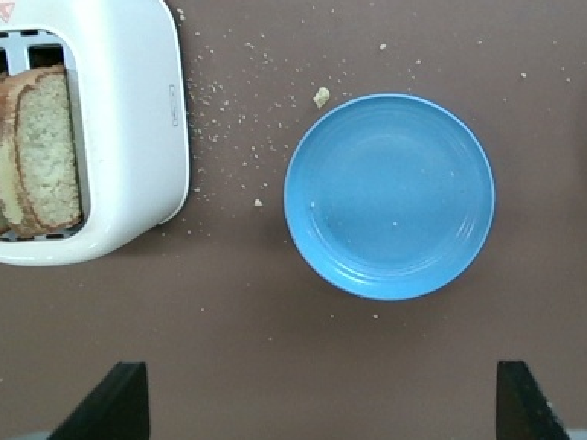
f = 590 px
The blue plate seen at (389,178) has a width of 20 cm.
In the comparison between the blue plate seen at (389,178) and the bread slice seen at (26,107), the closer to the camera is the bread slice.
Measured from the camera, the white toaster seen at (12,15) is 41 cm away.
